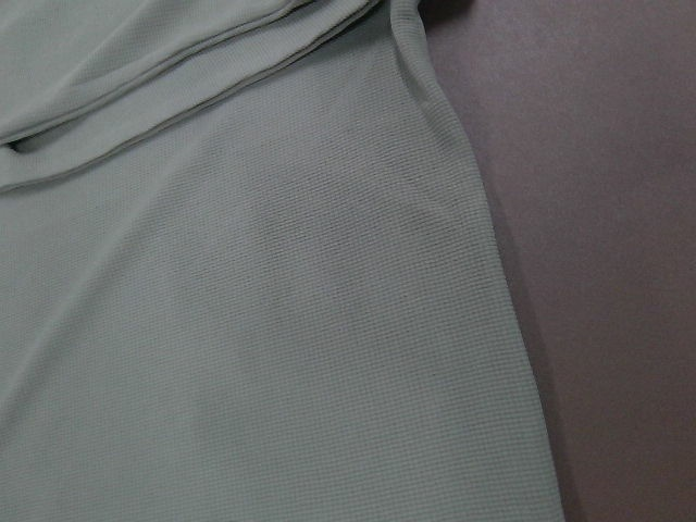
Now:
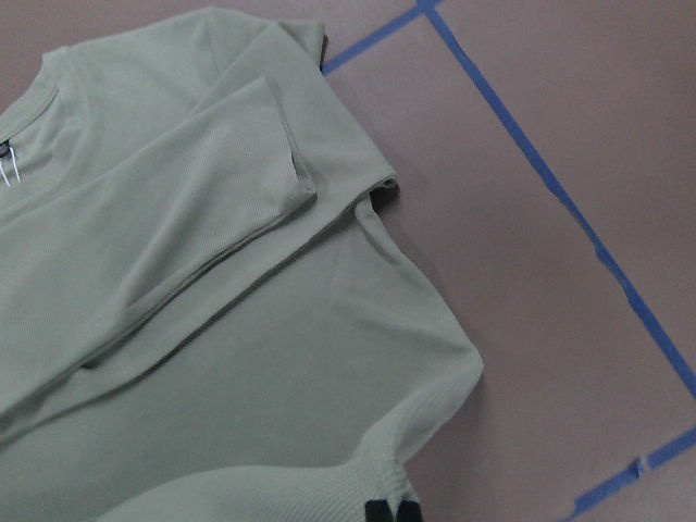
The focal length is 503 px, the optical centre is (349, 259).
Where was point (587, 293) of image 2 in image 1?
out of view
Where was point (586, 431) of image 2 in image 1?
out of view
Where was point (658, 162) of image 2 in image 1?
out of view
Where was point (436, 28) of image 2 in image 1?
out of view
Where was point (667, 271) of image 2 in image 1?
out of view
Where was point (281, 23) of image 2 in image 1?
out of view
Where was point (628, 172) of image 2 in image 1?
out of view
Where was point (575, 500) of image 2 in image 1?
out of view
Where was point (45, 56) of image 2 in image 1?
out of view
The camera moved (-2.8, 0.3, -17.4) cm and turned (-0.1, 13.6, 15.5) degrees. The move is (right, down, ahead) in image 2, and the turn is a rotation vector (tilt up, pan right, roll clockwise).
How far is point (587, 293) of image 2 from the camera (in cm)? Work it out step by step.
Same point in image 1: out of view, so can't triangulate
Depth ≈ 38.2 cm
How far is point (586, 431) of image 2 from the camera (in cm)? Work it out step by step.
Same point in image 1: out of view, so can't triangulate
Depth ≈ 36.7 cm
